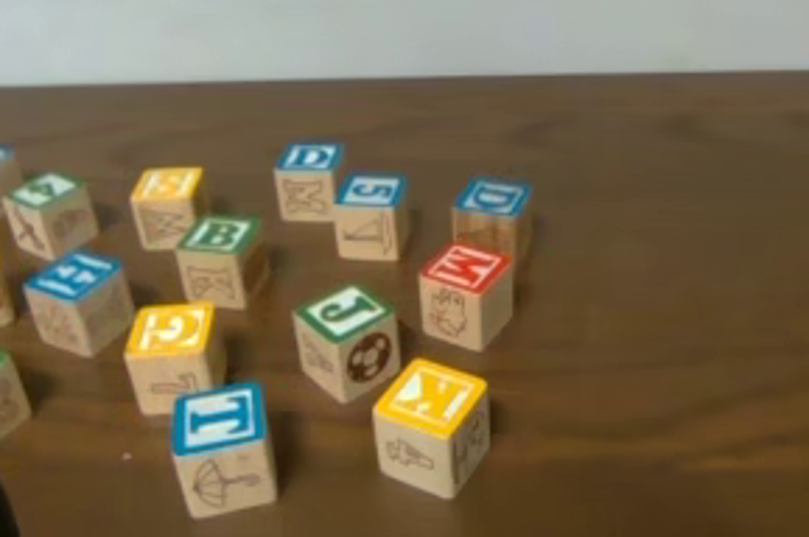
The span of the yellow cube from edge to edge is 4.3 cm.
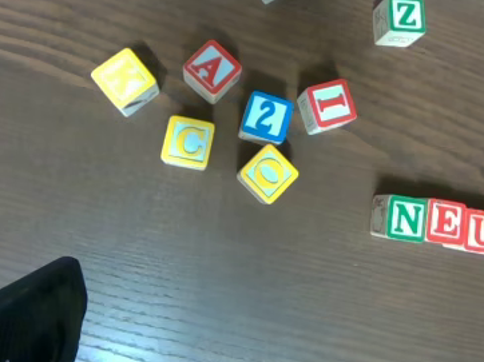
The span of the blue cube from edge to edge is 3.2 cm.
